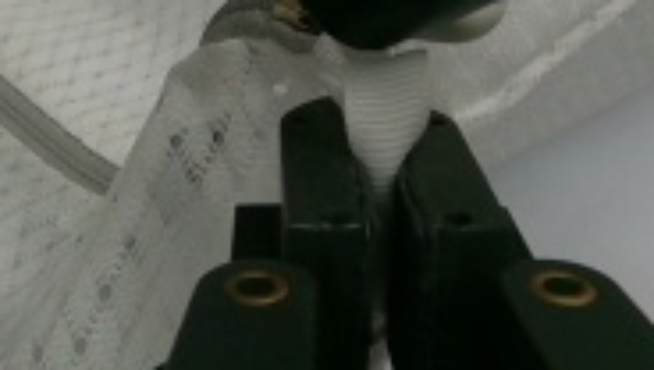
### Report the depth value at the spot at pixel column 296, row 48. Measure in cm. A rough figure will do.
11

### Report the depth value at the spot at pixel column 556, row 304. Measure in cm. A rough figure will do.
7

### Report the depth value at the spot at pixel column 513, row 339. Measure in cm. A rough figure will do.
7

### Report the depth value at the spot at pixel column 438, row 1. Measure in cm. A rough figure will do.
8

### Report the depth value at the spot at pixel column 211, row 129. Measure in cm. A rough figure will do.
11

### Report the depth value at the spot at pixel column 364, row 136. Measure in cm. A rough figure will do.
9

